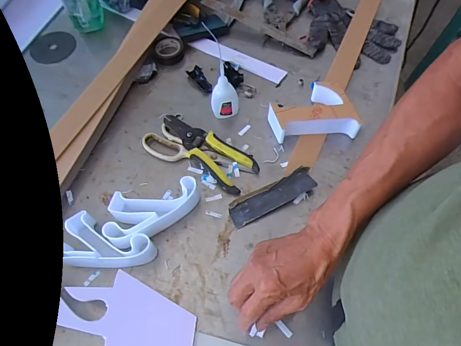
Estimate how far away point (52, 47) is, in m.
0.69
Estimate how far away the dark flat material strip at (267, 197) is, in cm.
50.3
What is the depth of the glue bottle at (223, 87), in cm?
55.9
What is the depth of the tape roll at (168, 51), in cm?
66.6
